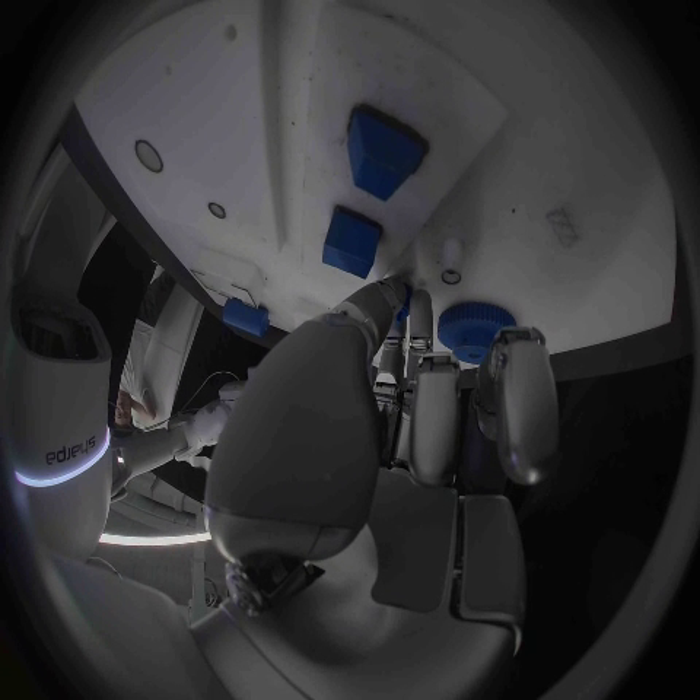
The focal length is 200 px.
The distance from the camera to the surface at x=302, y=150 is 6.2cm.
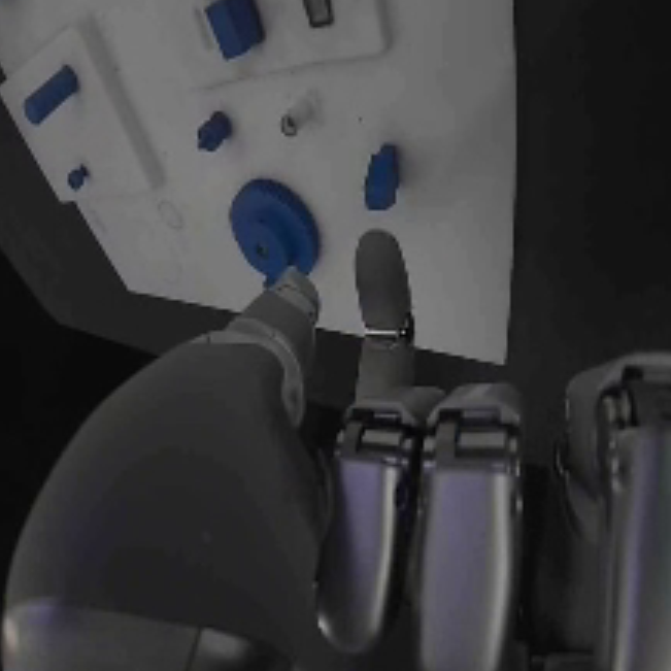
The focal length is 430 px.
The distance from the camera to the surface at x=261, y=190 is 22.9cm.
